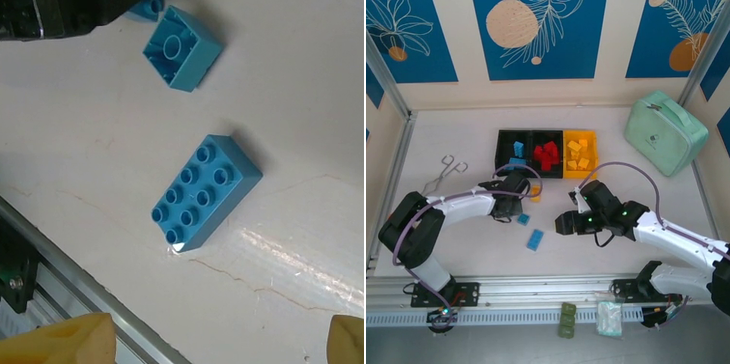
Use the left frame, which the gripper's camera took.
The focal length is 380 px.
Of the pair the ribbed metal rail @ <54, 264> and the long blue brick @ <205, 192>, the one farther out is the ribbed metal rail.
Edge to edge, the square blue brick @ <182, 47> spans 3.7 cm.
